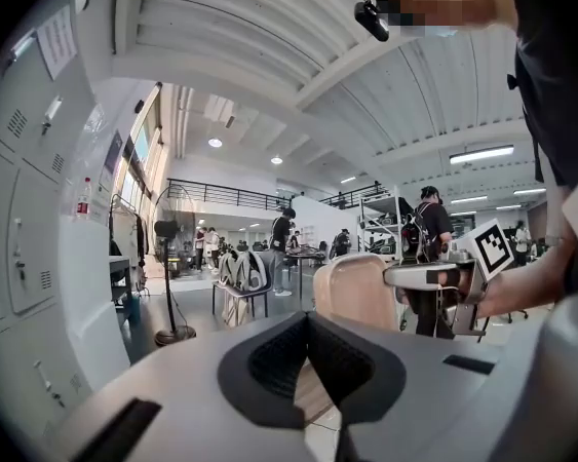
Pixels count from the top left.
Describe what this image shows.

A wide-angle view from a gripper with black fingers in a big white industrial-style room, with grey lockers on the left, a standing fan, people wearing backpack-like gear, and someone's arm beside a square black-and-white marker on the right.

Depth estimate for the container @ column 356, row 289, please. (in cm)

20 centimeters.

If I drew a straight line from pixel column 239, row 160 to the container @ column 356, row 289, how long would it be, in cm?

668 centimeters.

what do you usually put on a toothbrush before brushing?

Toothpaste

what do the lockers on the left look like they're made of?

They look like painted metal.

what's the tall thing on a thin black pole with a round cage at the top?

It's a standing fan.

